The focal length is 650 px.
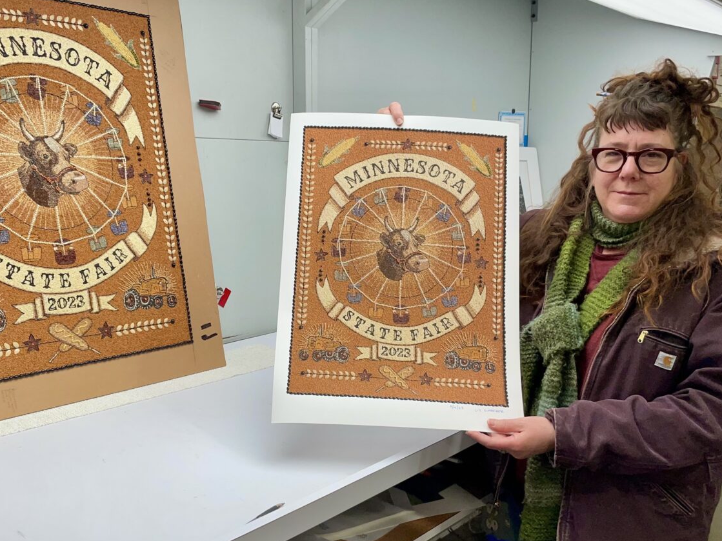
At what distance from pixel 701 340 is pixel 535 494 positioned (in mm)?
370

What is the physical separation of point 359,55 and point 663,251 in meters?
1.16

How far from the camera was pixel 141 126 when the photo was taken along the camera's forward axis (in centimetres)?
127

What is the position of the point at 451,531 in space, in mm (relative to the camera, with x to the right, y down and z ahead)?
(185, 540, 1353)

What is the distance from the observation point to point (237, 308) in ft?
5.51

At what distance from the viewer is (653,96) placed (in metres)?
1.15

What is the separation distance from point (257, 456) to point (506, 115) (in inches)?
74.0

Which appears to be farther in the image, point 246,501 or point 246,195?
point 246,195

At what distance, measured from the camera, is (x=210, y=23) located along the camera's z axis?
1549 millimetres

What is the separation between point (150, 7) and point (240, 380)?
0.78 meters

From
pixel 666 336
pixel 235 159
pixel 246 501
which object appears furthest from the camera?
pixel 235 159

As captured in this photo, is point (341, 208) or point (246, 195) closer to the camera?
point (341, 208)

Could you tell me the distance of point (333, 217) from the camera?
44.1 inches

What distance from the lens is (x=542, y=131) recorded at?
104 inches

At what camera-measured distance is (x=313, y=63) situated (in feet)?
5.70

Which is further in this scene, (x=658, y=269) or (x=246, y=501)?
(x=658, y=269)

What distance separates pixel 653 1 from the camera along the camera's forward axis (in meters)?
1.51

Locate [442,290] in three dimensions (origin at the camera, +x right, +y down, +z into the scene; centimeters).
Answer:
(14, 4, 115)

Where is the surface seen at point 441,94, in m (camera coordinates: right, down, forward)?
(0.27, -0.59, 2.24)

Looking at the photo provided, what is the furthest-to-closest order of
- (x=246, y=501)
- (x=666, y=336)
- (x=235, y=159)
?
(x=235, y=159)
(x=666, y=336)
(x=246, y=501)

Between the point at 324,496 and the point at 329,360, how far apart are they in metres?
0.25

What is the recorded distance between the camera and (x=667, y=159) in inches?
45.1

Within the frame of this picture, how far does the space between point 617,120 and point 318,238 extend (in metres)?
0.55
